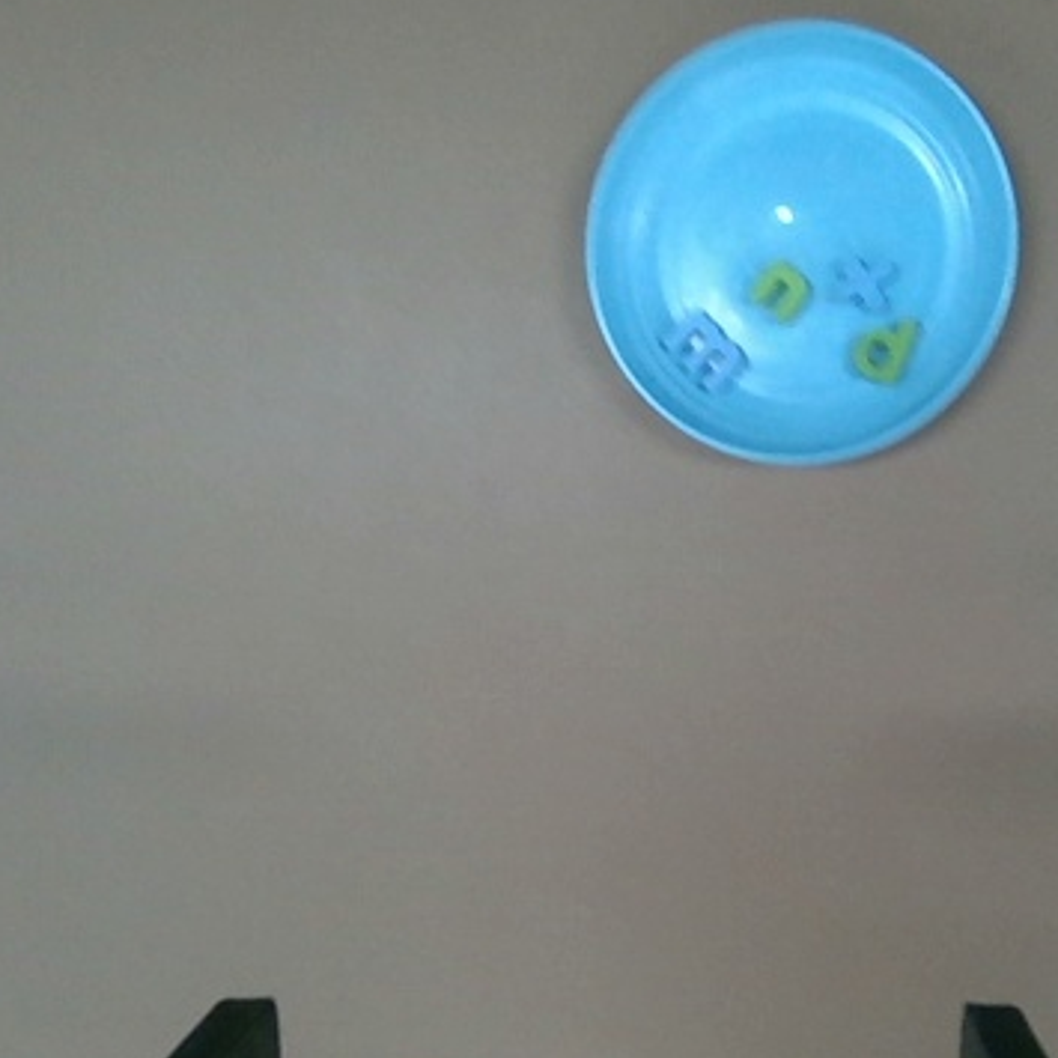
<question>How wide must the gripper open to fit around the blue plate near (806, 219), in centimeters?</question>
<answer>About 19.9 centimeters.</answer>
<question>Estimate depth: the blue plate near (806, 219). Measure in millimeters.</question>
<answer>About 554 millimeters.</answer>
